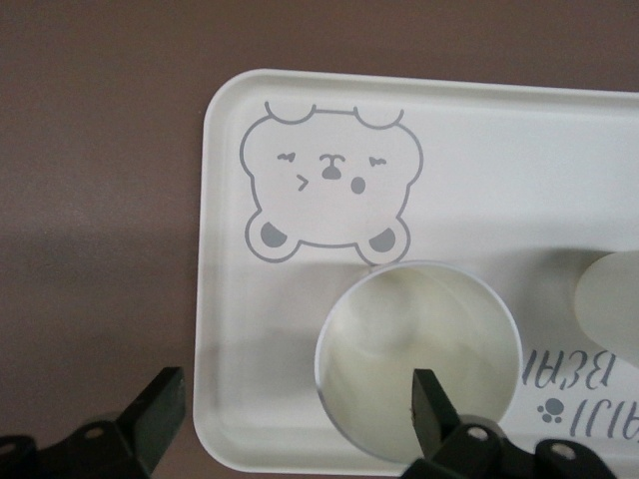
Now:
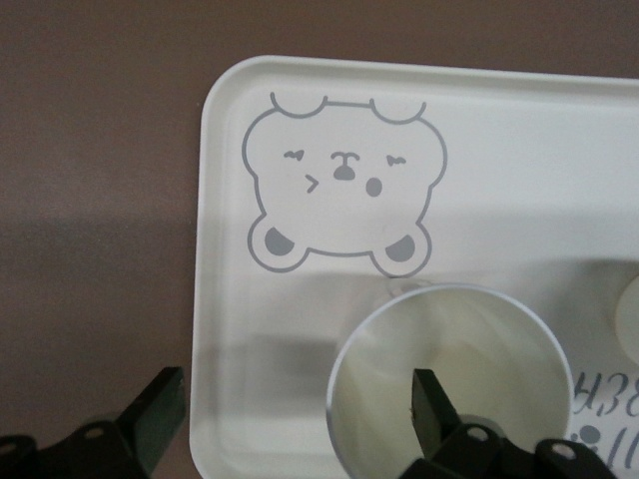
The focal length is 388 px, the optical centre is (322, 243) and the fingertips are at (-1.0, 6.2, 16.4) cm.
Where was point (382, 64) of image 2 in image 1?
[364, 76]
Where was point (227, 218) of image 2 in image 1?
[226, 214]
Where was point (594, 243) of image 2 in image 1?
[556, 234]
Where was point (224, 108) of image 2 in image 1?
[223, 115]
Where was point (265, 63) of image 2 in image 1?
[260, 75]
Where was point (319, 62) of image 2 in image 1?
[308, 74]
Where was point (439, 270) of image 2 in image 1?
[417, 259]
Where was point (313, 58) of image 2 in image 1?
[302, 71]
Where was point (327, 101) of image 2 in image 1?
[316, 109]
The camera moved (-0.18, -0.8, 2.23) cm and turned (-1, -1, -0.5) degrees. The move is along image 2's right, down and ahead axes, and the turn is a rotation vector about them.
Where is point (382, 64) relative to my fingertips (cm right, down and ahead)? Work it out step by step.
Match in image 1: (364, 76)
Lens distortion: small
With the camera's turn undone = (364, 76) rotated by (1, 1, 0.5) degrees = (373, 68)
Parallax in x = 373 - 382 = -9 px, too small to triangulate
Estimated depth ≈ 18.5 cm
Right of the camera = (x - centre x) · depth / focal length = (382 - 322) · 18.5 / 388 = 2.9 cm
Down from the camera = (y - centre y) · depth / focal length = (64 - 243) · 18.5 / 388 = -8.5 cm
Offset = (right, down, depth) - fingertips = (2.9, -8.5, 18.5) - (-1.0, 6.2, 16.4) = (3.9, -14.7, 2.1) cm
Between the fingers? no
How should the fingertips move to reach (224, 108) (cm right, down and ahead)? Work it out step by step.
Match in image 1: (223, 115)
Lens distortion: small
With the camera's turn undone = (223, 115) rotated by (1, 1, 0.5) degrees = (231, 107)
Parallax in x = 231 - 224 = 7 px, too small to triangulate
Estimated depth ≈ 19.0 cm
Right of the camera = (x - centre x) · depth / focal length = (224 - 322) · 19.0 / 388 = -4.8 cm
Down from the camera = (y - centre y) · depth / focal length = (108 - 243) · 19.0 / 388 = -6.6 cm
Offset = (right, down, depth) - fingertips = (-4.8, -6.6, 19.0) - (-1.0, 6.2, 16.4) = (-3.8, -12.8, 2.6) cm
Between the fingers? no
